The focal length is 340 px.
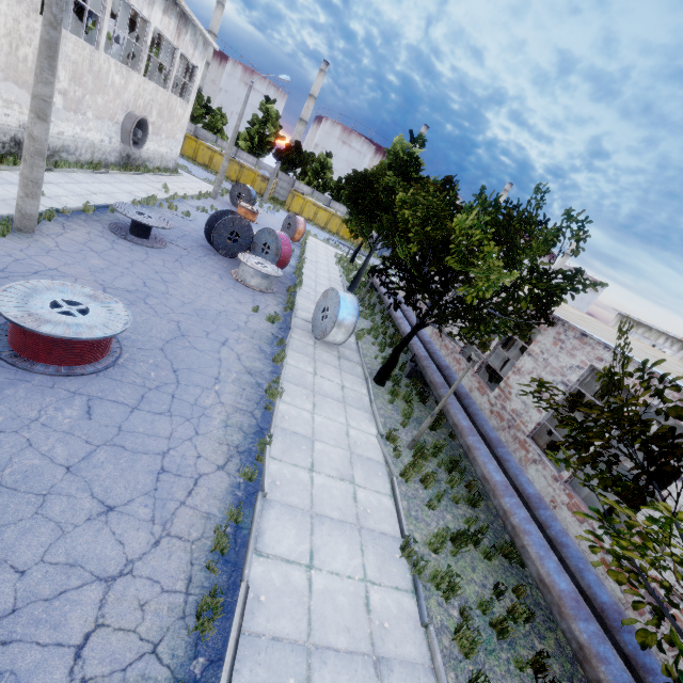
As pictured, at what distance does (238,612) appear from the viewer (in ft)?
14.2

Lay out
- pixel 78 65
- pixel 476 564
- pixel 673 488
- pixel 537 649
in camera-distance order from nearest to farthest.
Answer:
1. pixel 537 649
2. pixel 476 564
3. pixel 673 488
4. pixel 78 65

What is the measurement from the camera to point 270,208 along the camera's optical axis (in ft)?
120

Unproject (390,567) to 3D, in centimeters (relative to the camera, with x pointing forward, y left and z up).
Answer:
(613, -87, -405)

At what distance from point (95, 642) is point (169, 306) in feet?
26.9

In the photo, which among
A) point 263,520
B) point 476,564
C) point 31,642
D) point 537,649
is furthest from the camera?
point 476,564

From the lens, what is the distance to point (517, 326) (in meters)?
12.0

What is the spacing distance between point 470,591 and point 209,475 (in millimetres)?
5361

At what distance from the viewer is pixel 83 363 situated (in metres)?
6.65

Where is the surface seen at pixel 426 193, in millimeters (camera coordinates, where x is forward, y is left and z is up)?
(9570, -2378, 4142)

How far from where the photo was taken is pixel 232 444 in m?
6.82

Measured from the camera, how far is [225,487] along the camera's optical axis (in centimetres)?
594

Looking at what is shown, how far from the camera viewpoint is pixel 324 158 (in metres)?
50.4

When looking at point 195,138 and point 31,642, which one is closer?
point 31,642

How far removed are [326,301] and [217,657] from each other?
10689 mm

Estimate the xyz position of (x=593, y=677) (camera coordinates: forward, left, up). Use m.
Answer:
(5.01, -3.70, -4.93)

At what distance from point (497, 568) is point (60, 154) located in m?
23.6

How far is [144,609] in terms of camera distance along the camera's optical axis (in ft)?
13.3

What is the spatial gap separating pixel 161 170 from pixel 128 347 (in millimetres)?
25769

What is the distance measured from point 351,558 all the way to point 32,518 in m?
4.63

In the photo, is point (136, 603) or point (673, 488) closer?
point (136, 603)

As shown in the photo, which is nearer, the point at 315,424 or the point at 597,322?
the point at 315,424

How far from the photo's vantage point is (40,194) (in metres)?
9.64
